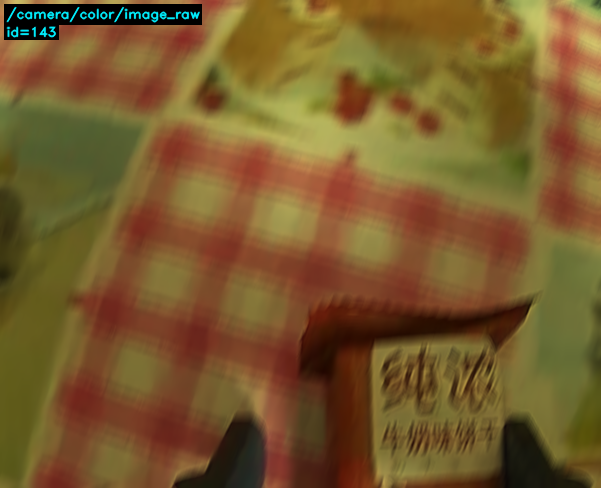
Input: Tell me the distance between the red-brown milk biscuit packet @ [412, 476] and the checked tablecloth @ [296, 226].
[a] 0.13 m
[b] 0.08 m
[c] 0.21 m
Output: b
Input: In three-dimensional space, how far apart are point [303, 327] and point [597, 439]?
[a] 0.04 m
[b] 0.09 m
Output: b
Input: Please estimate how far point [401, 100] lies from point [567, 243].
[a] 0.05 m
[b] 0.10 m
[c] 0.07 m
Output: c
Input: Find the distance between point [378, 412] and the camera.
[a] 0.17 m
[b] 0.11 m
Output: b
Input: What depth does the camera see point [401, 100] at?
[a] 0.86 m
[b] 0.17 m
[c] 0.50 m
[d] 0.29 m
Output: b
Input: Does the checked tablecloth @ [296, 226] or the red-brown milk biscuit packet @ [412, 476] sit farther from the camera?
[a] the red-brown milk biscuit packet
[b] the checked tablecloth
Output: b
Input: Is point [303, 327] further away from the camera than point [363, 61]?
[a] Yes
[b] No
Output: b
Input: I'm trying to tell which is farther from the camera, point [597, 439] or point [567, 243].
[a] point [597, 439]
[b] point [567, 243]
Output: b
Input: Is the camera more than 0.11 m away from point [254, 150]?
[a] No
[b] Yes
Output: b
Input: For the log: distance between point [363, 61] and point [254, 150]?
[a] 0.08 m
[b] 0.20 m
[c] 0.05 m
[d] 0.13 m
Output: c
